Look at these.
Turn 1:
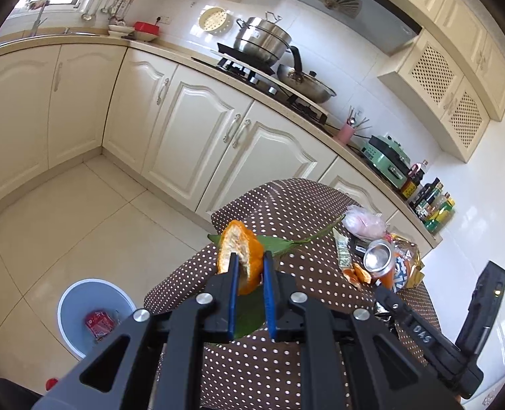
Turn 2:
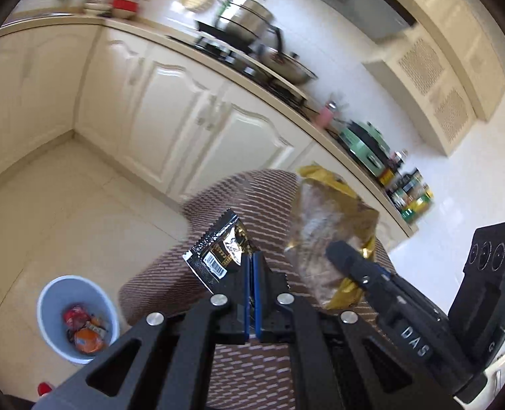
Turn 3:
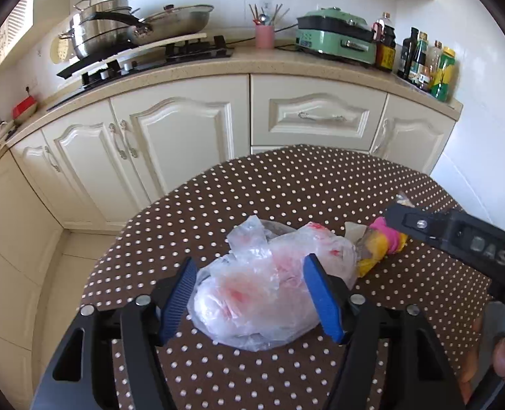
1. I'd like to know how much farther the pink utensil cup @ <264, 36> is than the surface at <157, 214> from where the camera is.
42.3 centimetres.
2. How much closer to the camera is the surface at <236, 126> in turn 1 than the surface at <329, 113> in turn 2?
21.1 centimetres.
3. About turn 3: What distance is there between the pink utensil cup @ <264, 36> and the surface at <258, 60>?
40.8 centimetres.
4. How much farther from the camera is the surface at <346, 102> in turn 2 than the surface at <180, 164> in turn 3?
45.8 centimetres.
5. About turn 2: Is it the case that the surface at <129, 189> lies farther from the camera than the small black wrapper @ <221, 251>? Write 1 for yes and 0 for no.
1
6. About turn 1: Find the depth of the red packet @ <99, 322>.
46.4 centimetres.
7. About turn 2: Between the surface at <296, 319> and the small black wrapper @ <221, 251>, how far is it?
7.8 centimetres.
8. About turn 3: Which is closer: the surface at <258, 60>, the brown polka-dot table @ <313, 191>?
The brown polka-dot table @ <313, 191>.
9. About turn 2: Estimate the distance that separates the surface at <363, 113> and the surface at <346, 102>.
13.8 centimetres.
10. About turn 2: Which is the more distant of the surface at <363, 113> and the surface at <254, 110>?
The surface at <363, 113>.
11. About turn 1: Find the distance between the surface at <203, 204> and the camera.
105.2 centimetres.
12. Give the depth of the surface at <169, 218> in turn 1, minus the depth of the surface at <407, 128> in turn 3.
56.4 centimetres.
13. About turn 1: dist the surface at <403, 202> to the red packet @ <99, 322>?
140.7 centimetres.
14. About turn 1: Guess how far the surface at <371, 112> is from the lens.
108.3 centimetres.
